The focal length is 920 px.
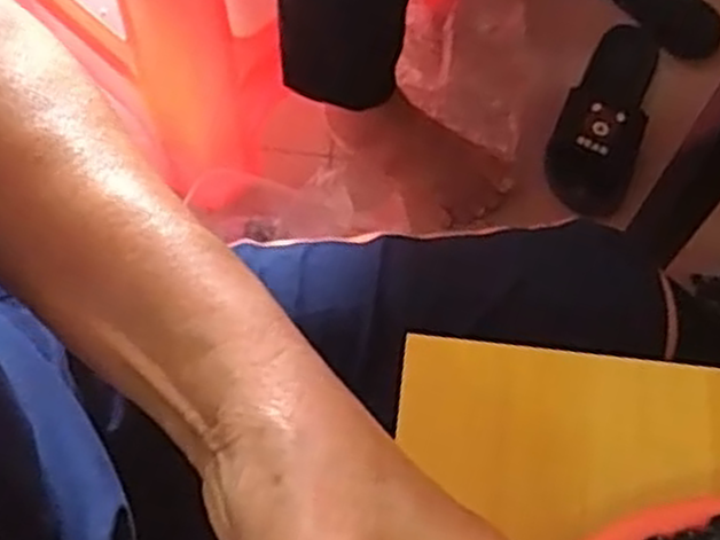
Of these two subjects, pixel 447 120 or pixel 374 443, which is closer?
pixel 374 443

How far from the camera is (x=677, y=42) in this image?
3.342 ft

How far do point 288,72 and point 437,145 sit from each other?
0.174 metres

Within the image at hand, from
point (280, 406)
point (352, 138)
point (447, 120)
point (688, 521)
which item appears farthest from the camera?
point (447, 120)

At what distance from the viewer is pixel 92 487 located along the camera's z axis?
1.309ft

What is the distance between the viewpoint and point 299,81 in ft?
2.758

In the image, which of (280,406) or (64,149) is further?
(64,149)

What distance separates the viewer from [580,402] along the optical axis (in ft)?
1.142

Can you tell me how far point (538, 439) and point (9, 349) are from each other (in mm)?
236

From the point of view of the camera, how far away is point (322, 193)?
2.566 ft

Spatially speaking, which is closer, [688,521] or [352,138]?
[688,521]

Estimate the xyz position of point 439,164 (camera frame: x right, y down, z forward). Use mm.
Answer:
(80, -107, 915)

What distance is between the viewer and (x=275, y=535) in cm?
23.5

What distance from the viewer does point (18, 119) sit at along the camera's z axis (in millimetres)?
310

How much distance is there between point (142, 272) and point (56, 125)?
0.066 metres

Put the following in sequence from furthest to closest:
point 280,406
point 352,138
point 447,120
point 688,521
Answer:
point 447,120, point 352,138, point 688,521, point 280,406

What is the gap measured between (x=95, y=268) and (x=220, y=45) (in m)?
0.546

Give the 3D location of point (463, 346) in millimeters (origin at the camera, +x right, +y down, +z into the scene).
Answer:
(41, 29, 358)

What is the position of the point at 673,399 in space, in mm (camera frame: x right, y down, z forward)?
(119, 49, 347)

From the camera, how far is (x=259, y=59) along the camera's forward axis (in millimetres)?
838

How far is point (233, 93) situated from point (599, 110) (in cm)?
36.4

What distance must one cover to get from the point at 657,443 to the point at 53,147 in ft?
0.789

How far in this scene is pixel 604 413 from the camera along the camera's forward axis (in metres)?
0.347
